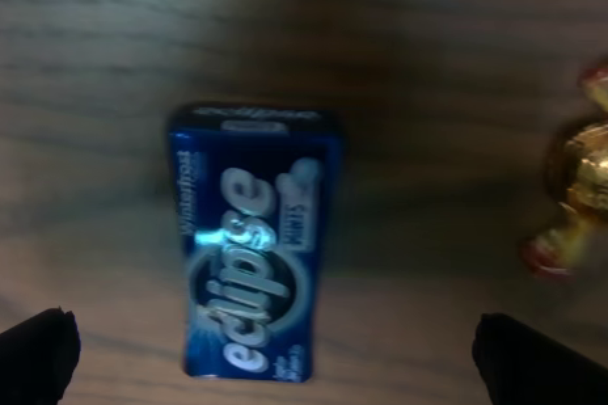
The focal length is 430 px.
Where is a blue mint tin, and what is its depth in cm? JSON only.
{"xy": [254, 154], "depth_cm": 9.1}
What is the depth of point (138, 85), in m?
0.109
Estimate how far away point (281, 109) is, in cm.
11.1
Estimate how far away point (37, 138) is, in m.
0.116
